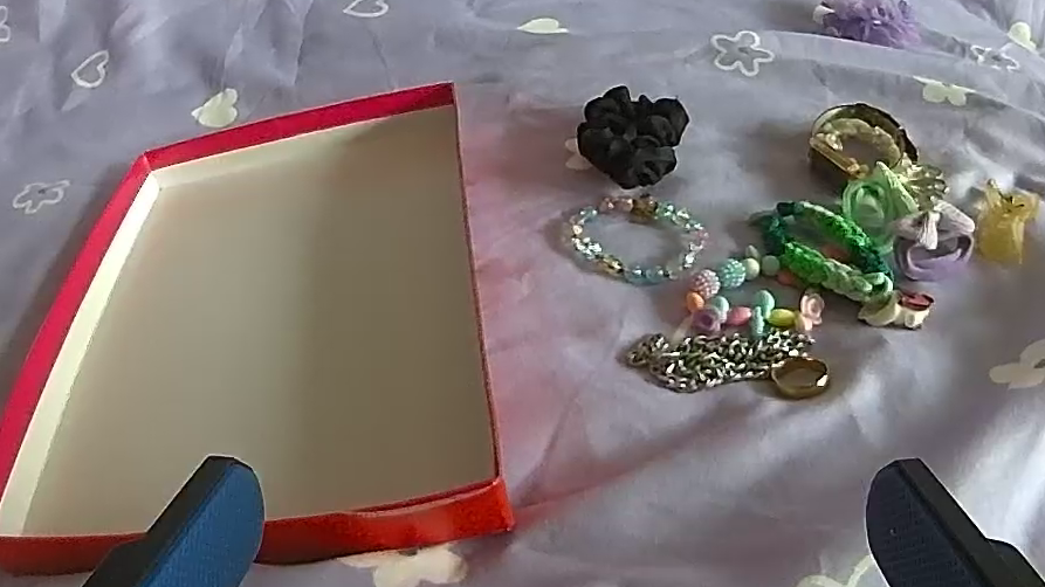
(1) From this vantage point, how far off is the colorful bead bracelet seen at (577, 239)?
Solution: 0.34 m
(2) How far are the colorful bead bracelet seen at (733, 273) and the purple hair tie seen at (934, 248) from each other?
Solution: 0.10 m
